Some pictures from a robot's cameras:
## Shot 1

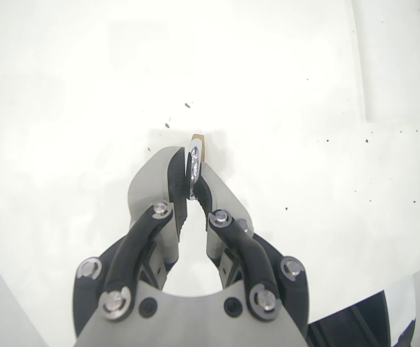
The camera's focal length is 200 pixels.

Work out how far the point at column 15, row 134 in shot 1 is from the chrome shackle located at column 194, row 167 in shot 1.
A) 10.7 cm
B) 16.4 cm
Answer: B
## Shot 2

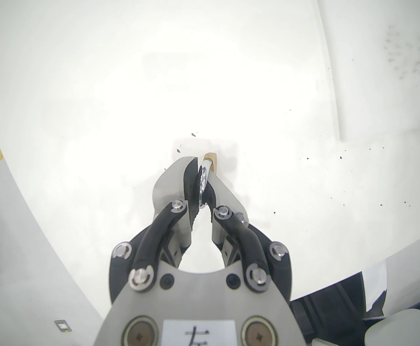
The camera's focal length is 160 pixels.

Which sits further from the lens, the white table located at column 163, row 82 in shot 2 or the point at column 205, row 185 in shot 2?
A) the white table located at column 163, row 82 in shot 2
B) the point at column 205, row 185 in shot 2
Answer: A
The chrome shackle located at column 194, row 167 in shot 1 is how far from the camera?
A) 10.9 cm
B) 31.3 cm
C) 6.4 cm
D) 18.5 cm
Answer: A
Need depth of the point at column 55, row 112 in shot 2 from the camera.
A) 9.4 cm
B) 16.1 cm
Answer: B
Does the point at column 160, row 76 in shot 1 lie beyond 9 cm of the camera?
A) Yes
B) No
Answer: A
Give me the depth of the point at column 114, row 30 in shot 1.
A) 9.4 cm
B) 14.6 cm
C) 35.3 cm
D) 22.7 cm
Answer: B
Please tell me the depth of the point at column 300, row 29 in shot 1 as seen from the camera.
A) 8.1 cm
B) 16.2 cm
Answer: B
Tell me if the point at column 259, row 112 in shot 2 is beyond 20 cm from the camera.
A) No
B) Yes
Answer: A
